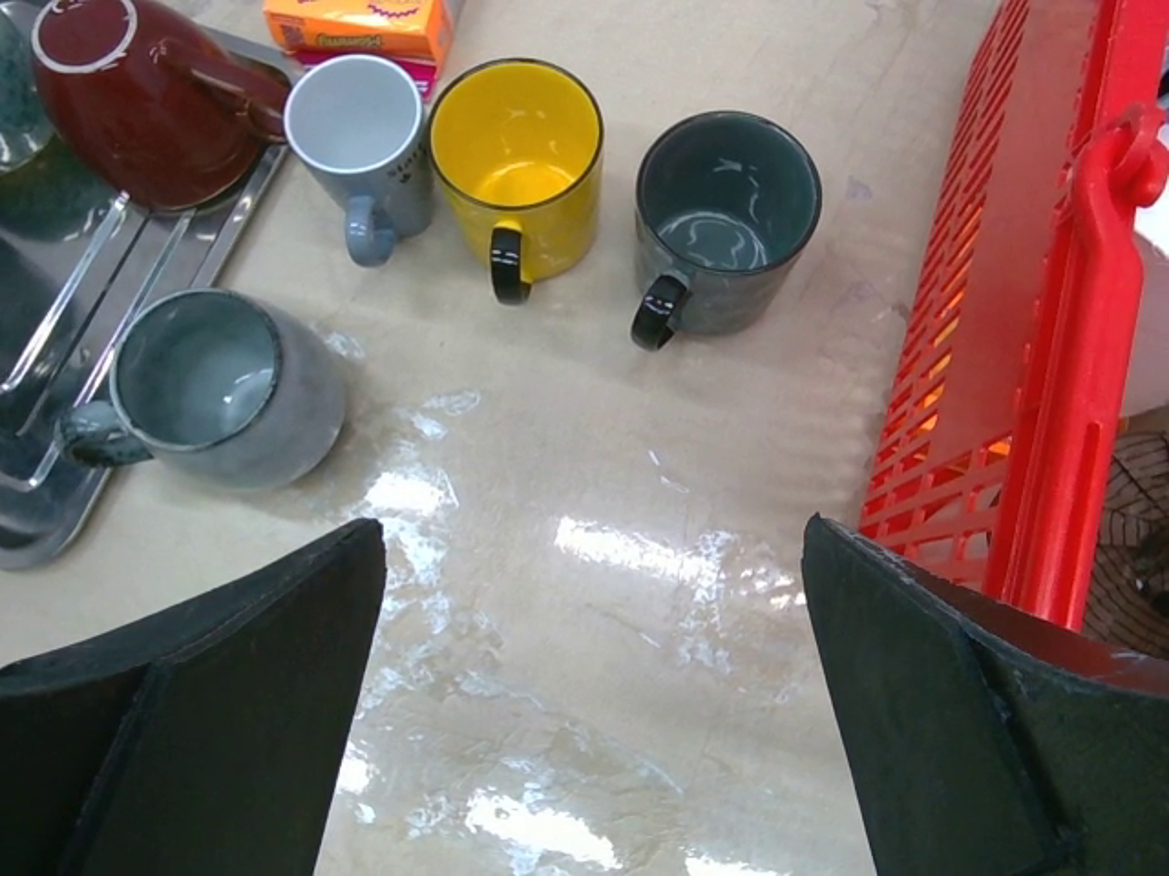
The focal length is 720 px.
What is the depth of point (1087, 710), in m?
0.063
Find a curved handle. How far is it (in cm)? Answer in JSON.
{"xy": [667, 296], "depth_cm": 34.1}
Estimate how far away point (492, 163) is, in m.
0.424
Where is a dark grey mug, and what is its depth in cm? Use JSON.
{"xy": [727, 187], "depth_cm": 39.8}
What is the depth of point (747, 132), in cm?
35.9
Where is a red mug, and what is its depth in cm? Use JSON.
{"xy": [156, 108], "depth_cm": 38.6}
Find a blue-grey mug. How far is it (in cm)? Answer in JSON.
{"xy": [355, 119], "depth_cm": 36.4}
